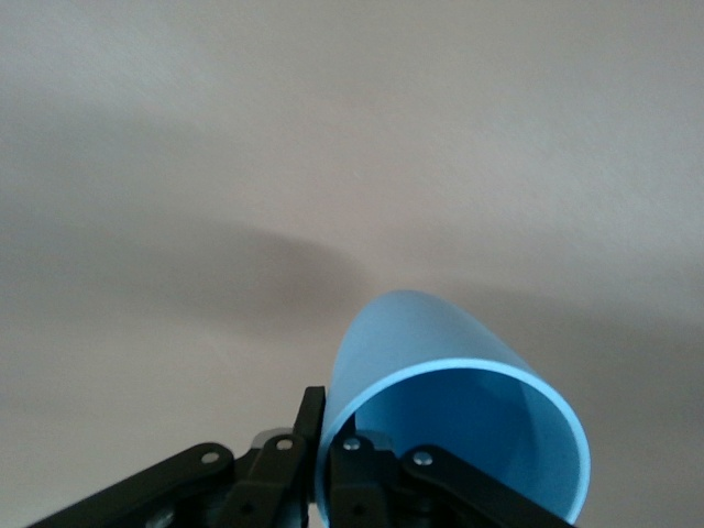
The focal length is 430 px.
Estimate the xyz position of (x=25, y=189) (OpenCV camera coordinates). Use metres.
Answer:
(-0.220, -0.053, 0.282)

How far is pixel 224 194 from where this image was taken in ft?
0.938

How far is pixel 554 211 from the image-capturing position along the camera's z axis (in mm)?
293

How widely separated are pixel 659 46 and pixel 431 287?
21.0 cm

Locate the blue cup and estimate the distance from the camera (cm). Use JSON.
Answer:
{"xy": [462, 425], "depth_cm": 17.9}

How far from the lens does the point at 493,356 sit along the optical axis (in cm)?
11.4

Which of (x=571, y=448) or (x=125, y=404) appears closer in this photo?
(x=571, y=448)

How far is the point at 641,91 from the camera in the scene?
0.899 feet

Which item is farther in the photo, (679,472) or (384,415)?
(679,472)

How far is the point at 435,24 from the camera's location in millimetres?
262

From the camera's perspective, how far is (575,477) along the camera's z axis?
4.68 inches

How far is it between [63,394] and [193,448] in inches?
10.80

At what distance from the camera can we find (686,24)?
26.4 centimetres

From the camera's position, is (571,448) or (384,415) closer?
(571,448)

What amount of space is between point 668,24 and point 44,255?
0.436 m

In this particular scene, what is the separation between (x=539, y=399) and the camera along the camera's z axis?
0.449 feet

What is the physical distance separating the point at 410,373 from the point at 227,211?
0.714 ft

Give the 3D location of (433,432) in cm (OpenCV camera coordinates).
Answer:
(3.4, 7.2, 18.6)
